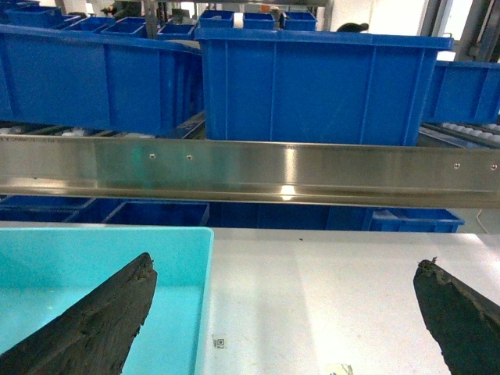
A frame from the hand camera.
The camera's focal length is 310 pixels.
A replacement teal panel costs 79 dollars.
Prompt: Checking: how far is the spot at <219, 341> from my camera right now? Report lengths in cm.
Response: Approximately 37.5cm

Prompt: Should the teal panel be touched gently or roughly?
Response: Gently

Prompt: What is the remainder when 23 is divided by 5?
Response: The remainder is 3

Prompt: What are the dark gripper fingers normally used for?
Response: They are used for grasping and holding objects.

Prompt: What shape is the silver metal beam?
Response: It is long and straight, like a horizontal bar.

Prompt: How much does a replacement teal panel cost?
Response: It costs 79 dollars.

Prompt: Calculate the gripper-frame translation, excluding approach, that aligns the gripper with the spot at <219, 341>. Report lengths in cm.
Response: 5.4cm left, 27.1cm down

